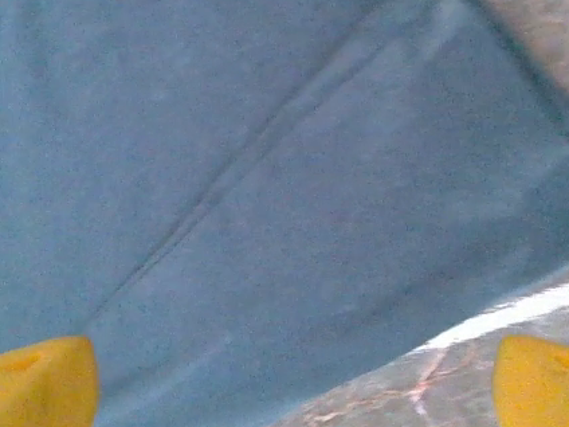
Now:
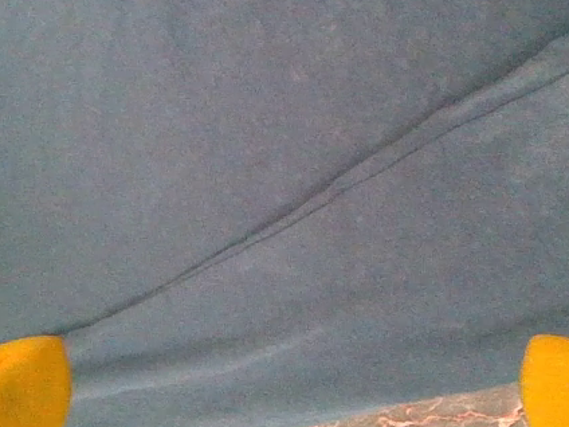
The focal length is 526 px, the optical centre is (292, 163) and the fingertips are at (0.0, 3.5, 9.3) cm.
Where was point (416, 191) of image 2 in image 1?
[283, 184]
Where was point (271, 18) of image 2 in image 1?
[124, 45]
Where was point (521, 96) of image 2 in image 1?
[350, 76]
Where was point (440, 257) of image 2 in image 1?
[318, 244]
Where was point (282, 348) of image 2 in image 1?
[198, 365]
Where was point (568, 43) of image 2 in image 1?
[376, 20]
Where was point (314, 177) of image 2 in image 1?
[193, 190]
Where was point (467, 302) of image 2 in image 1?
[353, 283]
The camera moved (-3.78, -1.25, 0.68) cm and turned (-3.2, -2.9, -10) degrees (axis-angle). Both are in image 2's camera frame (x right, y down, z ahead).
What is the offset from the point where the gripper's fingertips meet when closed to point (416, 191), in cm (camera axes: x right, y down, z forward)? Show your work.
In image 1: (283, 184)
Lens distortion: small
Without the rotation = (283, 184) rotated by (3.2, 2.9, 10) degrees = (309, 155)
Parallax in x = 309 - 416 = -107 px
Pixels from centre = 309 - 292 = 17 px
Depth = (focal length * move right - pixels from centre * move ahead) / parallax = (526 * (-3.78) - 17 * 0.68) / (-107) = (-1988.28 - 11.56) / (-107) = -1999.84 / (-107) = 18.7 cm
Right of the camera = (x - centre x) * depth / focal length = (416 - 292) * 18.7 / 526 = 4.4 cm
Down from the camera = (y - centre y) * depth / focal length = (191 - 163) * 18.7 / 526 = 1.0 cm
Offset = (right, down, depth) - fingertips = (4.4, 1.0, 18.7) - (0.0, 3.5, 9.3) = (4.4, -2.5, 9.4) cm
Between the fingers? no
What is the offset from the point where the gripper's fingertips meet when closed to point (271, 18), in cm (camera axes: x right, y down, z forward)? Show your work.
In image 1: (124, 45)
Lens distortion: small
Without the rotation = (124, 45) rotated by (3.2, 2.9, 10) degrees = (176, -10)
Parallax in x = 176 - 271 = -95 px
Pixels from centre = 176 - 292 = -116 px
Depth = (focal length * move right - pixels from centre * move ahead) / parallax = (526 * (-3.78) - (-116) * 0.68) / (-95) = (-1988.28 - (-78.88)) / (-95) = -1909.4 / (-95) = 20.1 cm
Right of the camera = (x - centre x) * depth / focal length = (271 - 292) * 20.1 / 526 = -0.8 cm
Down from the camera = (y - centre y) * depth / focal length = (18 - 163) * 20.1 / 526 = -5.5 cm
Offset = (right, down, depth) - fingertips = (-0.8, -5.5, 20.1) - (0.0, 3.5, 9.3) = (-0.8, -9.0, 10.8) cm
Between the fingers? no
